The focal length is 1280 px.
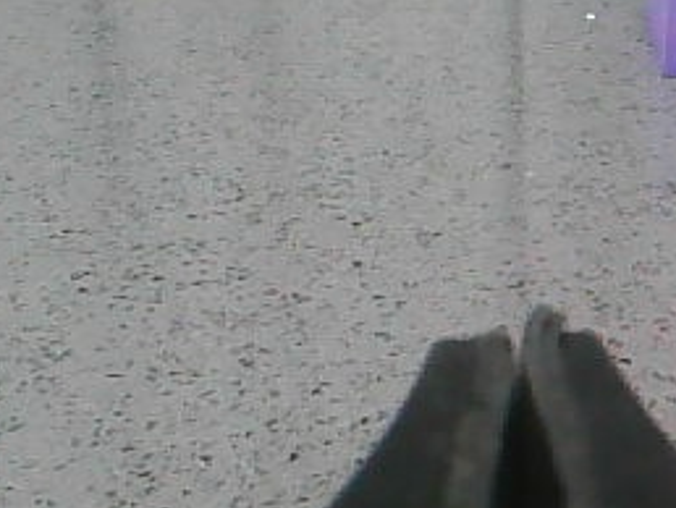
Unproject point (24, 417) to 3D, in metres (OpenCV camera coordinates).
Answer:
(-0.064, 0.033, 0.285)

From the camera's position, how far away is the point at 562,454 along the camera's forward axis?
0.315 ft

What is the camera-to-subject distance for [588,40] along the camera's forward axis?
487mm

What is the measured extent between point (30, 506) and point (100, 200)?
0.432 feet

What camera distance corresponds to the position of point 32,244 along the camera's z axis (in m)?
0.354

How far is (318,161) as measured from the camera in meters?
0.395

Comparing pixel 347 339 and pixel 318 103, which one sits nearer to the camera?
pixel 347 339

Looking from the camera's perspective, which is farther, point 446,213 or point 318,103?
point 318,103

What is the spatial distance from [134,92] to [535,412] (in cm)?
36.0

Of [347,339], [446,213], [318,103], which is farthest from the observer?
[318,103]

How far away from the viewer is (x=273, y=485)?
26.0 cm

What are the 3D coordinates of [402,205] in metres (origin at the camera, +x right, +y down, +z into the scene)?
(0.018, -0.014, 0.364)

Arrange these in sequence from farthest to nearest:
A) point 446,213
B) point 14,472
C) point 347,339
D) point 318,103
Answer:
point 318,103 → point 446,213 → point 347,339 → point 14,472

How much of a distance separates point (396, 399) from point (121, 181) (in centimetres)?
13.8

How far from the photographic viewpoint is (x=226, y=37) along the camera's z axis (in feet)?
1.641

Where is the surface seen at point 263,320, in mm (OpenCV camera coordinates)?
(-17, 16, 314)

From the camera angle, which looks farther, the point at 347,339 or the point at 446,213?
the point at 446,213

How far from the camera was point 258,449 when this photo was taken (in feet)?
0.887

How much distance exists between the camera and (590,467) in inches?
3.65

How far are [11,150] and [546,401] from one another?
1.076 feet

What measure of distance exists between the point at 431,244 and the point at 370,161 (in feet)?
0.193

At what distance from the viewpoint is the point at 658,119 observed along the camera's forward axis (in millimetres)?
416

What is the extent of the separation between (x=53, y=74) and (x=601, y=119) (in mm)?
194
